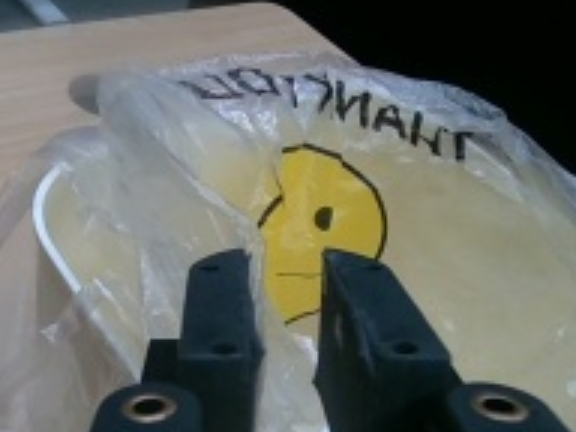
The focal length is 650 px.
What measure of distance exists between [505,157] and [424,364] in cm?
16.0

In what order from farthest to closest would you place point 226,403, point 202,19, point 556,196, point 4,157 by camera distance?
point 202,19 > point 4,157 > point 556,196 > point 226,403

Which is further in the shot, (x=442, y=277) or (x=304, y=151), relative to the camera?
(x=442, y=277)

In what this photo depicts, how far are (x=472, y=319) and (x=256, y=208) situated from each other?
0.089 metres

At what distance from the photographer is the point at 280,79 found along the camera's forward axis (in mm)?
210

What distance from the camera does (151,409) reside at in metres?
0.069

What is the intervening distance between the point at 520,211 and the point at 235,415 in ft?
0.549

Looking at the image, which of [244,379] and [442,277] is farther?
[442,277]

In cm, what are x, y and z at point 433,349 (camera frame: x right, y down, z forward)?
(1.7, 1.6, 7.9)

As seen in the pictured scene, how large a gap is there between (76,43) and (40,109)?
3.53 inches

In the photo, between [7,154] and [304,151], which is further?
[7,154]

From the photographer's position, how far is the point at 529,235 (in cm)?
22.0

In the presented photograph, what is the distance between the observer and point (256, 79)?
0.671ft

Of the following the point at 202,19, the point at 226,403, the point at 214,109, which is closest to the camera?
the point at 226,403

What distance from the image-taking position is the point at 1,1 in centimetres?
168.9

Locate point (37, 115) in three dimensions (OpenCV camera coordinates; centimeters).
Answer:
(-15.5, -6.2, 39.4)

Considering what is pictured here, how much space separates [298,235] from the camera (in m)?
0.223

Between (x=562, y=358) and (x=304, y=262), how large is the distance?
0.285 ft

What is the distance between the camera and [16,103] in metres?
0.394

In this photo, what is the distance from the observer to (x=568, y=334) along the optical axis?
212 millimetres

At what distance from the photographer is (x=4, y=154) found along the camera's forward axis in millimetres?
359

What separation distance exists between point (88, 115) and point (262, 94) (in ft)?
0.792

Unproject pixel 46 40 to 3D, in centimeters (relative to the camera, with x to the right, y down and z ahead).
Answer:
(-17.2, -12.4, 45.7)
